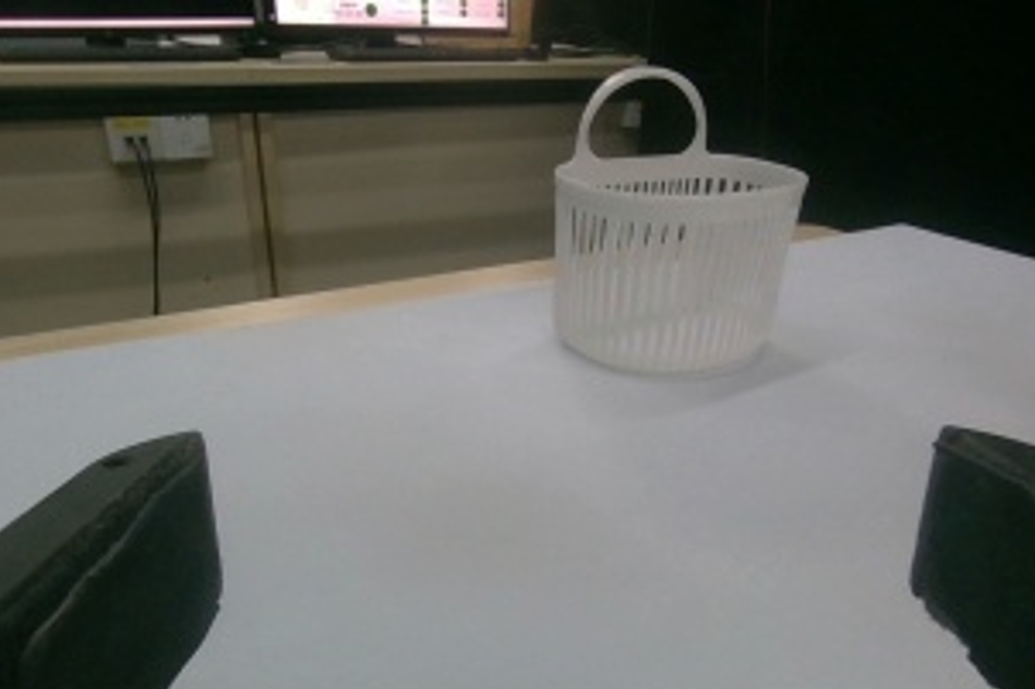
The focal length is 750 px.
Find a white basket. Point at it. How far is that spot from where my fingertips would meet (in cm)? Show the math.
Where the fingertips would meet: at (555, 460), depth ≈ 11.4 cm
White basket: at (673, 224), depth ≈ 34.2 cm
Forward = object depth - fingertip depth = 34.2 - 11.4 = 22.8 cm
Right of the fingertips ≈ 7.4 cm
Down from the fingertips ≈ -9.3 cm
Total distance = √(forward² + right² + down²) = √(22.8² + 7.4² + (-9.3)²) = 25.7 cm
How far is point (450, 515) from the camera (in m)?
0.28
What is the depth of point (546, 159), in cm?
172.9
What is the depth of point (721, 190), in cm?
44.0
